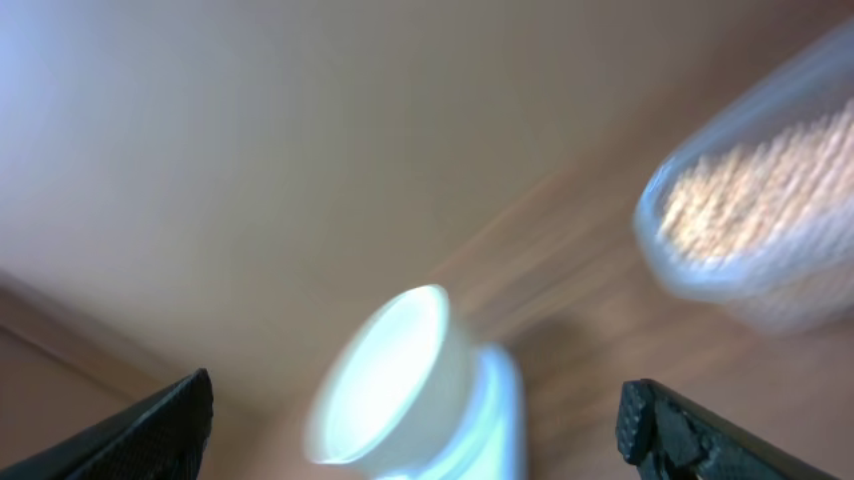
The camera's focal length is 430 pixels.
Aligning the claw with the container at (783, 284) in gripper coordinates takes 17.1 cm to the right and 3.3 cm down.
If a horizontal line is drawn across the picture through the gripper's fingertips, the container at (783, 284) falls above it.
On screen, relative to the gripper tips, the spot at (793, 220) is higher.
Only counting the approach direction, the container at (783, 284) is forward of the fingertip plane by 10.5 cm.
